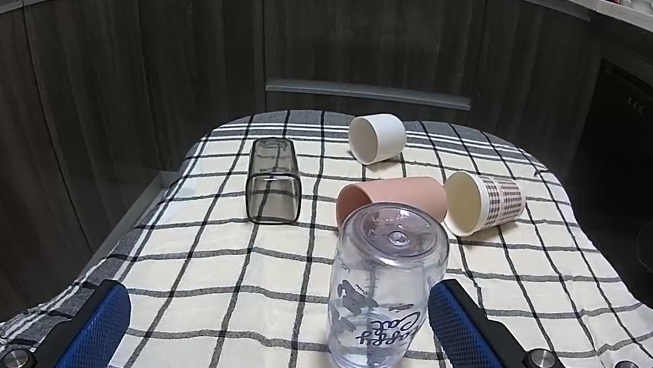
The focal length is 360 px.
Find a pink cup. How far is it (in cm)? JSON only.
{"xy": [425, 193], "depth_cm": 34.2}
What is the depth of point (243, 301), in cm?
29.9
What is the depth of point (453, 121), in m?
0.929
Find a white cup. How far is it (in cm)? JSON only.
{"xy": [376, 137], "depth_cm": 45.8}
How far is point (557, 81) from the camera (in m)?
0.778
